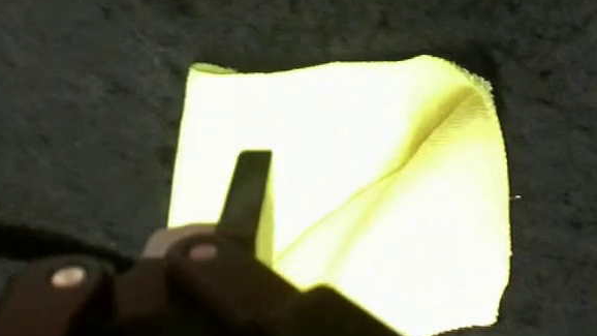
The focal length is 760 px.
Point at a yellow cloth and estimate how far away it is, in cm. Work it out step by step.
Location: (386, 215)
Endpoints: (171, 208), (508, 196)
Span in the image = √((508 - 171)² + (208 - 196)²) = 337 px
True span ≈ 15.0 cm
Distance = focal length · true span / span in the image = 760 · 15.0 / 337 = 33.8 cm
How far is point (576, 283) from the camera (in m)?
0.378
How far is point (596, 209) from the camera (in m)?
0.359
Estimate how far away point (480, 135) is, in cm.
31.2
